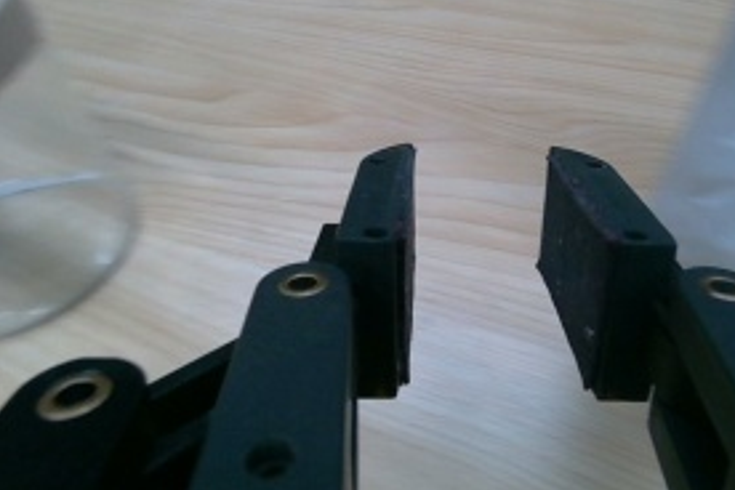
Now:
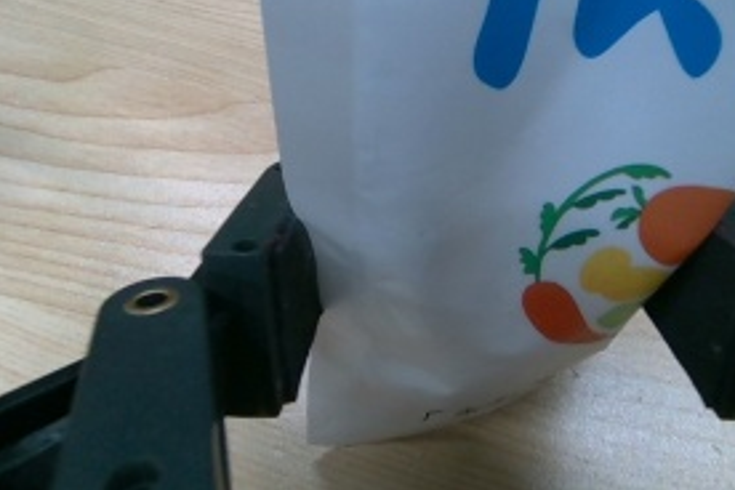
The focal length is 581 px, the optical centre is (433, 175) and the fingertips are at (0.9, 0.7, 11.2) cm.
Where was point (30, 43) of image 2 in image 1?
[182, 74]
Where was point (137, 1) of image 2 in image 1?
[255, 41]
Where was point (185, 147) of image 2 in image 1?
[303, 146]
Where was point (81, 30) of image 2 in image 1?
[217, 64]
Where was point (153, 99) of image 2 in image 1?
[276, 113]
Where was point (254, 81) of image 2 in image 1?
[349, 99]
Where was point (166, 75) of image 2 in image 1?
[284, 96]
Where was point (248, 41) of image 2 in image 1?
[342, 69]
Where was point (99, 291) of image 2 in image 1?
[255, 244]
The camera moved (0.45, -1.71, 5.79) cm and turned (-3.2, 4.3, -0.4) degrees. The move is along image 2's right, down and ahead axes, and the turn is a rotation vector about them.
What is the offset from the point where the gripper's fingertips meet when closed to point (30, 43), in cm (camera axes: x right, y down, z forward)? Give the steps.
Match in image 1: (182, 74)
Lens distortion: small
Without the rotation = (182, 74) rotated by (3.2, -4.3, 0.4) degrees = (126, 34)
Parallax in x = 126 - 30 = 96 px
Pixels from centre = 126 - 433 = -307 px
Depth = (focal length × move right - pixels from centre × move ahead) / parallax = (581 × 0.45 - (-307) × 5.79) / 96 = (261.45 - (-1777.53)) / 96 = 2038.98 / 96 = 21.2 cm
Right of the camera = (x - centre x) × depth / focal length = (30 - 433) × 21.2 / 581 = -14.7 cm
Down from the camera = (y - centre y) × depth / focal length = (43 - 175) × 21.2 / 581 = -4.8 cm
Offset = (right, down, depth) - fingertips = (-14.7, -4.8, 21.2) - (0.9, 0.7, 11.2) = (-15.6, -5.5, 10.0) cm
Between the fingers? no
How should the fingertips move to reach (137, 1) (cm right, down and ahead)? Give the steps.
Match in image 1: (255, 41)
Lens distortion: small
Without the rotation = (255, 41) rotated by (3.2, -4.3, 0.4) degrees = (204, 1)
Parallax in x = 204 - 137 = 67 px
Pixels from centre = 204 - 433 = -229 px
Depth = (focal length × move right - pixels from centre × move ahead) / parallax = (581 × 0.45 - (-229) × 5.79) / 67 = (261.45 - (-1325.91)) / 67 = 1587.36 / 67 = 23.7 cm
Right of the camera ≈ -12.2 cm
Down from the camera ≈ -7.2 cm
Offset = (right, down, depth) - fingertips = (-12.2, -7.2, 23.7) - (0.9, 0.7, 11.2) = (-13.1, -7.9, 12.5) cm
Between the fingers? no
